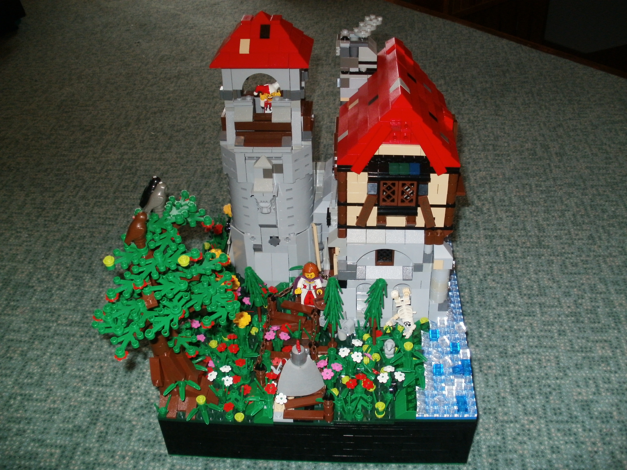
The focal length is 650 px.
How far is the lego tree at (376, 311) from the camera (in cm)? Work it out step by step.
Endpoints: (385, 280), (372, 343)
Real size ~ 5.4 cm
Size in the image = sqrt((385 - 372)**2 + (343 - 280)**2) = 64 px
Distance from the camera = focal length * real size / size in the image = 650 * 5.4 / 64 = 54.8 cm
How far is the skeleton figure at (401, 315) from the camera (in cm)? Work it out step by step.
Endpoints: (406, 286), (407, 338)
Real size ~ 4.6 cm
Size in the image = sqrt((407 - 406)**2 + (338 - 286)**2) = 52 px
Distance from the camera = focal length * real size / size in the image = 650 * 4.6 / 52 = 57.5 cm
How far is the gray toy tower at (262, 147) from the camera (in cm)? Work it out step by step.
Endpoints: (264, 11), (267, 284)
Real size ~ 25.2 cm
Size in the image = sqrt((267 - 264)**2 + (284 - 11)**2) = 273 px
Distance from the camera = focal length * real size / size in the image = 650 * 25.2 / 273 = 60.0 cm
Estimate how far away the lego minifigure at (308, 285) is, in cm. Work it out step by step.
Endpoints: (309, 261), (317, 307)
Real size ~ 4.3 cm
Size in the image = sqrt((317 - 309)**2 + (307 - 261)**2) = 47 px
Distance from the camera = focal length * real size / size in the image = 650 * 4.3 / 47 = 59.5 cm
